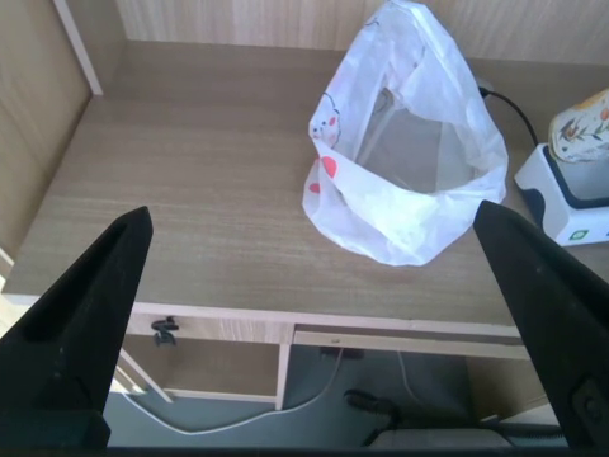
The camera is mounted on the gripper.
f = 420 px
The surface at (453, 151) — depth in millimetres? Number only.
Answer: 575
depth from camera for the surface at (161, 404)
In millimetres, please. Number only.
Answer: 1015
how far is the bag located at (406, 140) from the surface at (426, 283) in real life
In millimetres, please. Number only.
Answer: 213
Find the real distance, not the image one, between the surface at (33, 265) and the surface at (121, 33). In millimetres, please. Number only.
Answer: 408
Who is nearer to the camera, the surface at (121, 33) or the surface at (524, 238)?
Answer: surface at (524, 238)
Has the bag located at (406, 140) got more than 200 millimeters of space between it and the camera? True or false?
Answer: True.
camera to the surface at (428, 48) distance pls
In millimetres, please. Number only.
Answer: 569
